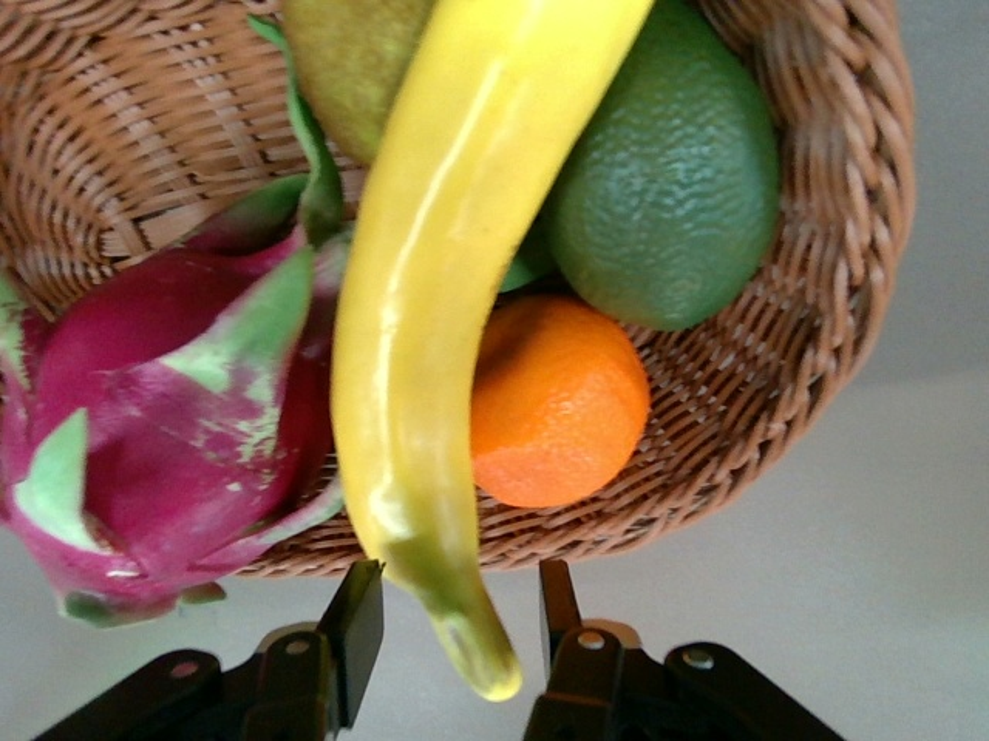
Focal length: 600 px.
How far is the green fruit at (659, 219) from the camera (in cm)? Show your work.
Physical size ≈ 6.6 cm
Edges: (607, 312), (744, 68)
Size in the image = sqrt((744 - 607)^2 + (312 - 68)^2) = 280 px
Depth = focal length * physical size / size in the image = 600 * 6.6 / 280 = 14.1 cm
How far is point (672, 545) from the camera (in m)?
0.301
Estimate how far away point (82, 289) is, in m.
0.241
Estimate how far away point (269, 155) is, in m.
0.214
